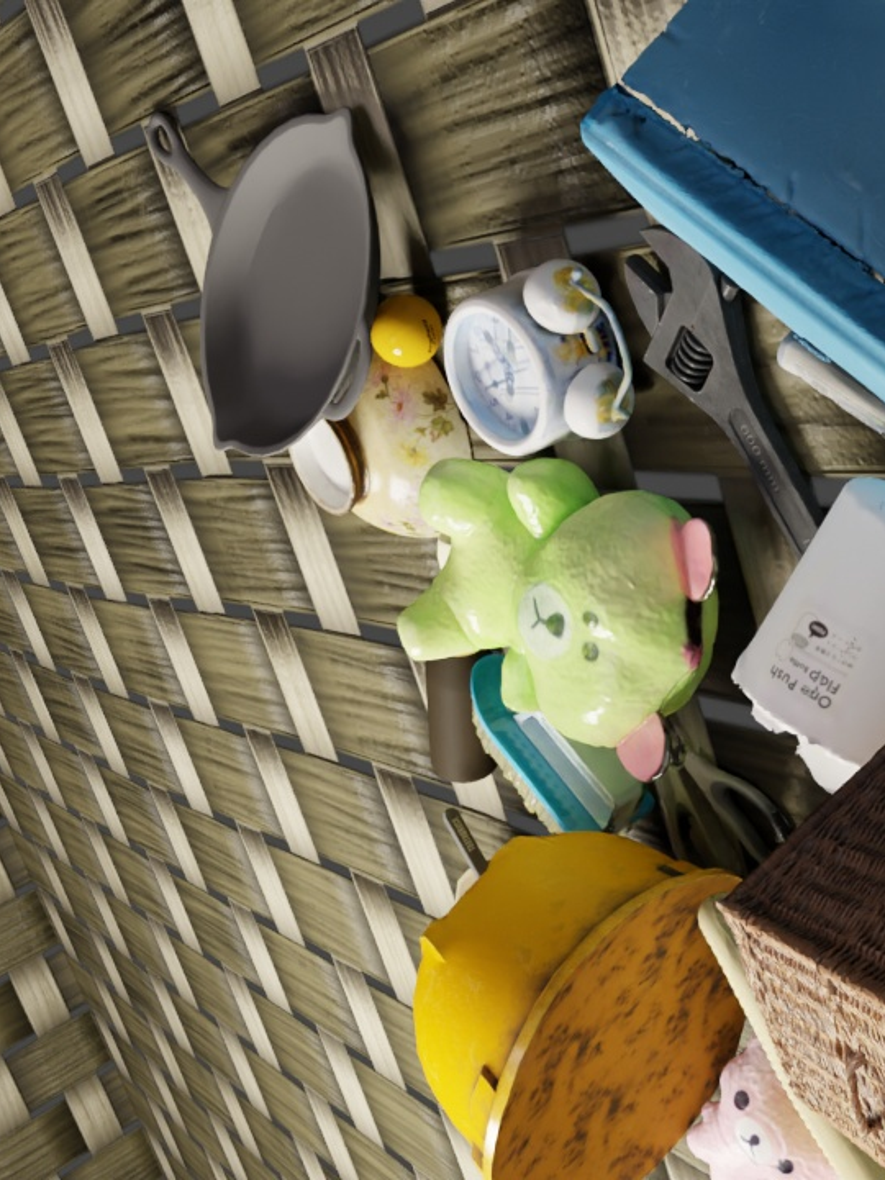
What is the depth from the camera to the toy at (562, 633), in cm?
76.2
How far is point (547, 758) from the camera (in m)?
0.852
